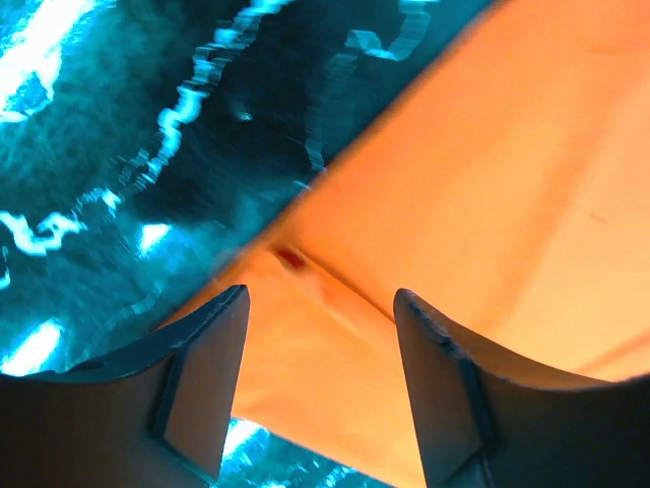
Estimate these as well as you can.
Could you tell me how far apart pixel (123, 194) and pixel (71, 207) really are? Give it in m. Approximately 0.018 metres.
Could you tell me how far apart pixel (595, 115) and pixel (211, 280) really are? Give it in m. Approximately 0.210 metres.
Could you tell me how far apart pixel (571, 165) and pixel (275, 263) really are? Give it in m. Approximately 0.169 metres.
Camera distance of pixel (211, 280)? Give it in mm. It's roughly 179 millimetres from the lens.
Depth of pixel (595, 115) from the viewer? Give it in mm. Its depth is about 203 millimetres.
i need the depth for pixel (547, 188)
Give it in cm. Maybe 21.8 centimetres.
